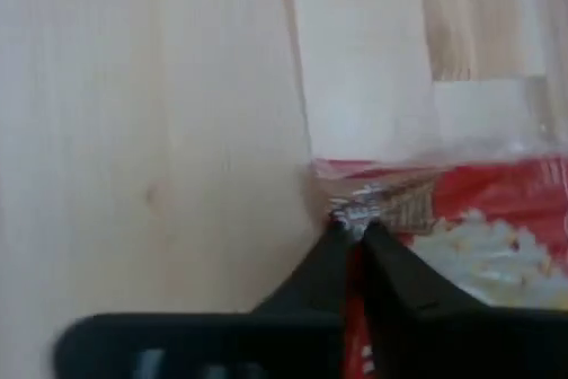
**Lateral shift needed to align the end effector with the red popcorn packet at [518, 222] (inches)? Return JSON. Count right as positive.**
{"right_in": 2.1}

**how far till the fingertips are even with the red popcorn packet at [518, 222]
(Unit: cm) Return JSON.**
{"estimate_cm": 0.8}

